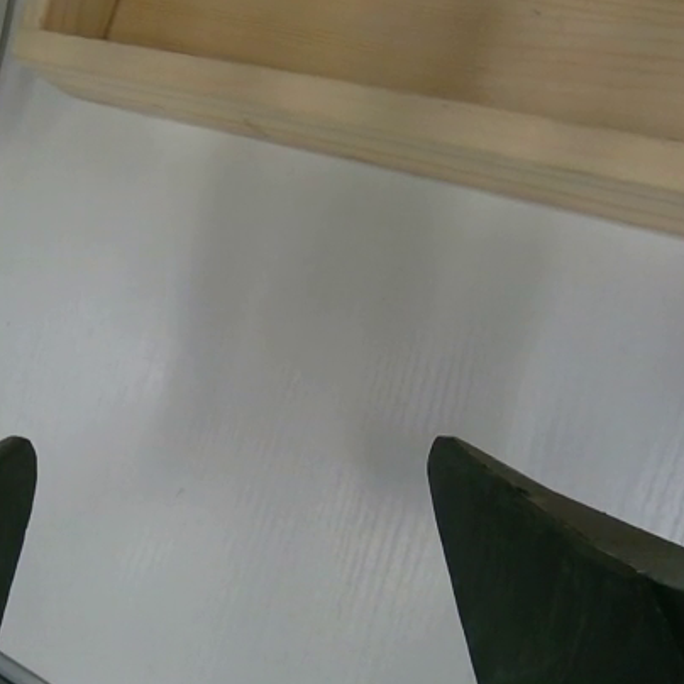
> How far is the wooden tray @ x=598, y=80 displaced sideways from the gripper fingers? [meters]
0.144 m right.
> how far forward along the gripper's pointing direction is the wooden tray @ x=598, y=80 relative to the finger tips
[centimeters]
17.2 cm.
